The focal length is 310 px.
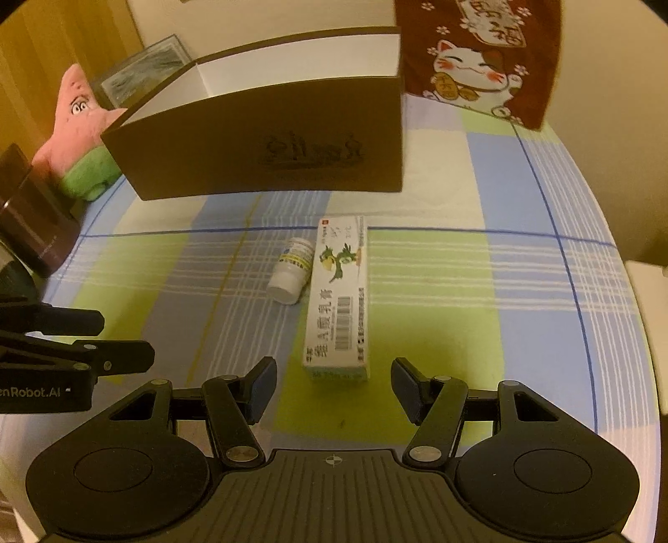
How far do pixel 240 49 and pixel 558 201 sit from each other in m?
0.489

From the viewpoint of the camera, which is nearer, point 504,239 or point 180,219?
point 504,239

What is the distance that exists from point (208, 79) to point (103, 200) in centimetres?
26.9

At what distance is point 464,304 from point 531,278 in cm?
6.7

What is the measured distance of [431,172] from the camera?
0.298 metres

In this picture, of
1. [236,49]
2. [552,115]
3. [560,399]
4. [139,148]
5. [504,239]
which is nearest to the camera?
[560,399]

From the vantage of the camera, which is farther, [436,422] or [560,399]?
[560,399]

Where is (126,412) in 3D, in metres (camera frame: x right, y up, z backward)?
(-0.057, -0.034, -0.067)

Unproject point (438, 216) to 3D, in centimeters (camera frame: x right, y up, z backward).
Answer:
(9.4, 6.5, -26.4)

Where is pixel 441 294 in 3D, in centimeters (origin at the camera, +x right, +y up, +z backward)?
(8.1, -0.4, -22.2)

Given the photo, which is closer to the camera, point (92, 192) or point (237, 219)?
point (237, 219)

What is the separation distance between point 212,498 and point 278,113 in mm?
263

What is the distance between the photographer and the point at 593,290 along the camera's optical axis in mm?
198

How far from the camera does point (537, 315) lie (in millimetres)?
198

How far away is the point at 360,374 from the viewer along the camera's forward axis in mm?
184

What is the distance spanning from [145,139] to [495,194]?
37.1 cm

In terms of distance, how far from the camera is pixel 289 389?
20.0 cm

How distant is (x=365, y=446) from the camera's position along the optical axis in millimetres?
171

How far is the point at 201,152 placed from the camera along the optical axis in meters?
0.277

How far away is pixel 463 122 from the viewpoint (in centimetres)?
35.0

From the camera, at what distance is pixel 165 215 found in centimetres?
33.1

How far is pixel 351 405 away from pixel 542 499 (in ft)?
0.516

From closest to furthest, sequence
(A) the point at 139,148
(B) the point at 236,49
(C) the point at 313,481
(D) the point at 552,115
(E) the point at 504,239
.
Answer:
(C) the point at 313,481 → (E) the point at 504,239 → (A) the point at 139,148 → (B) the point at 236,49 → (D) the point at 552,115
